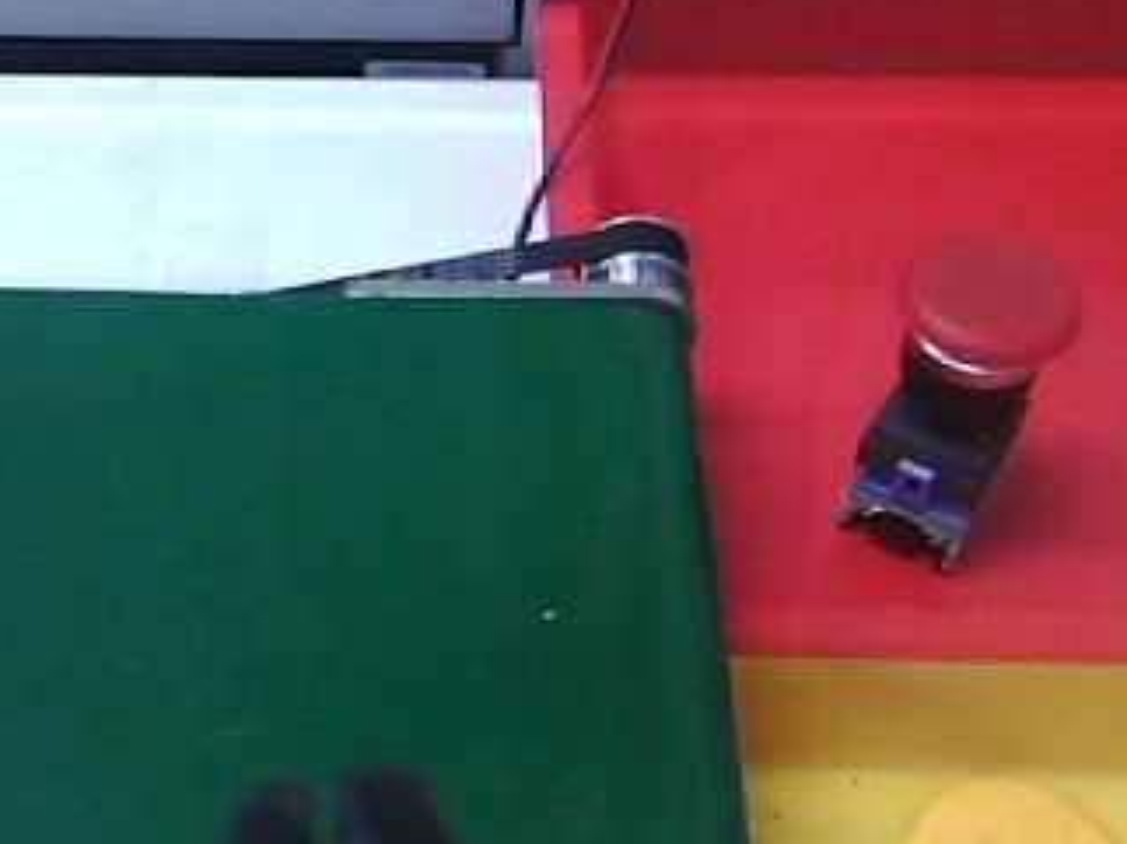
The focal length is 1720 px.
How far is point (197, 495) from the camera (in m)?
0.356
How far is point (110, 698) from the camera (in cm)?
32.6
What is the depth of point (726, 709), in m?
0.325
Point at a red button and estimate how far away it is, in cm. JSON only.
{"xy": [992, 306], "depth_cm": 37.0}
